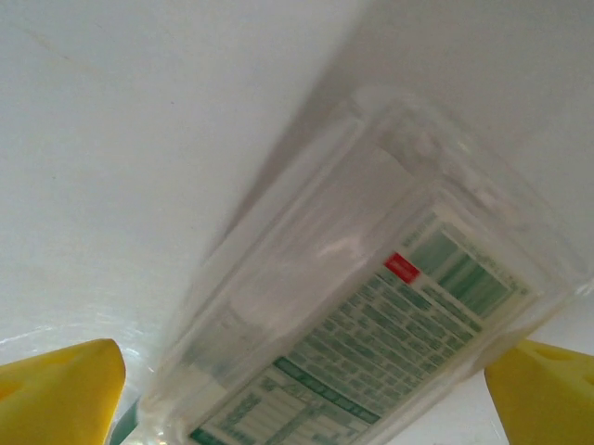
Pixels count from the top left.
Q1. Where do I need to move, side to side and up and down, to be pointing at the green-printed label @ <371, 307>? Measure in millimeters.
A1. 14 to the right / 23 up

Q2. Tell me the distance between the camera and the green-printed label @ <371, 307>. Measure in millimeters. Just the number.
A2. 76

